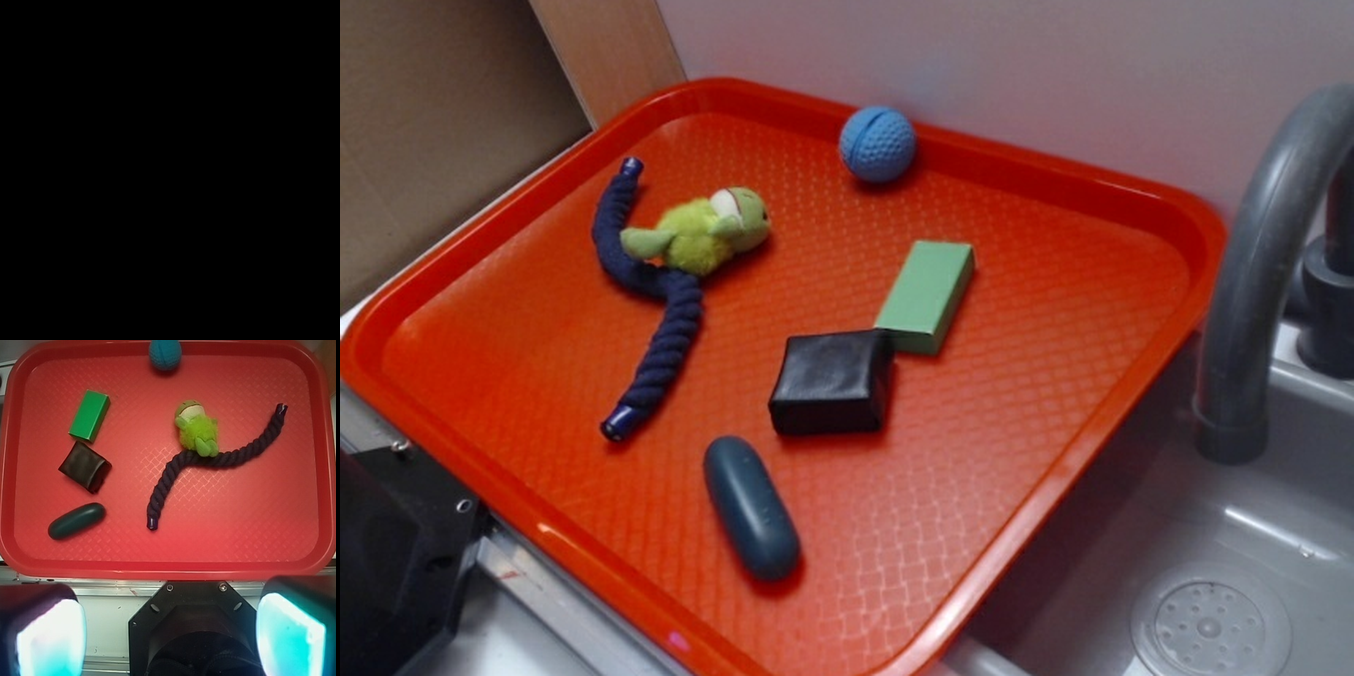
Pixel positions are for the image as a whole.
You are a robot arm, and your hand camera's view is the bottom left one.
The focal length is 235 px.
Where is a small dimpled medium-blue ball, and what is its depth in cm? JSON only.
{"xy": [165, 354], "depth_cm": 27.5}
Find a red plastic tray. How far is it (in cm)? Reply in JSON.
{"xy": [168, 557], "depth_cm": 28.4}
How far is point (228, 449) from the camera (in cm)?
29.3
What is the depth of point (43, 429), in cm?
30.0
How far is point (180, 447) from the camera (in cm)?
29.5
